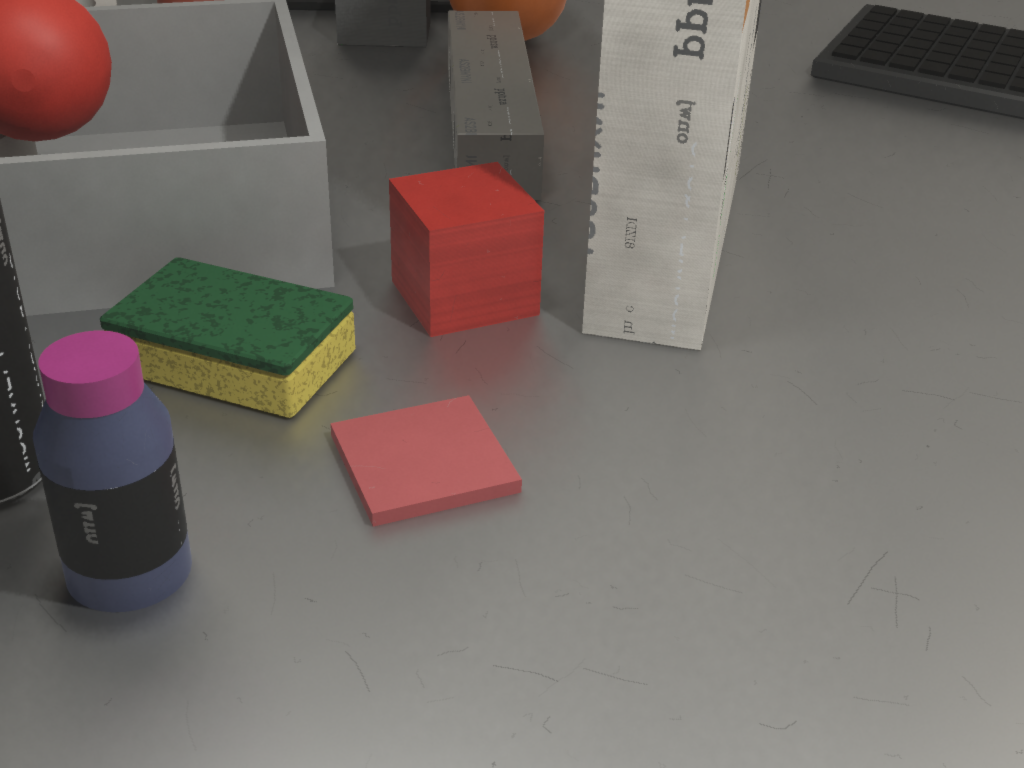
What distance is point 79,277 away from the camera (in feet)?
1.92

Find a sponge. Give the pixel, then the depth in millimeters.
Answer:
(235, 334), 530 millimeters

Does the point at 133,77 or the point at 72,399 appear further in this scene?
the point at 133,77

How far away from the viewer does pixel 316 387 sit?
541 millimetres

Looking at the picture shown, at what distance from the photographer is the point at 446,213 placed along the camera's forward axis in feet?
1.86

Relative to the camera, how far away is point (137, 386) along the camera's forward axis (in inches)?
15.99

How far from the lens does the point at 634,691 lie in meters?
0.41

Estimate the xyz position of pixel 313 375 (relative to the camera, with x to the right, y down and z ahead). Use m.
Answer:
(-0.082, -0.004, 0.536)

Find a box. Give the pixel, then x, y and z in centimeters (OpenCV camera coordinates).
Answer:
[494, 96], at (-1.0, -15.9, 71.5)

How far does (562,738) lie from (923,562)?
0.16m

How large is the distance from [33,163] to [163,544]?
0.21 metres

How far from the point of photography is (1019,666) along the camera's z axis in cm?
42.7

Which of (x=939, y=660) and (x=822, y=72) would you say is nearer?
(x=939, y=660)

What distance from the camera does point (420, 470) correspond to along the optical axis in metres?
0.49

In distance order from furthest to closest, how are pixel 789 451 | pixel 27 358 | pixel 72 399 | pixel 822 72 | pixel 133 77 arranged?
pixel 822 72
pixel 133 77
pixel 789 451
pixel 27 358
pixel 72 399

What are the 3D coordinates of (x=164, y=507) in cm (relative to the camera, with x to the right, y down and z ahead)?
(-11.4, 4.1, 42.5)

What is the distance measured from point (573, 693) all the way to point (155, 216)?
0.978 feet

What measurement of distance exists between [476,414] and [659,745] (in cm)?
17.2

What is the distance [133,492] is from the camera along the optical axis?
1.351 ft
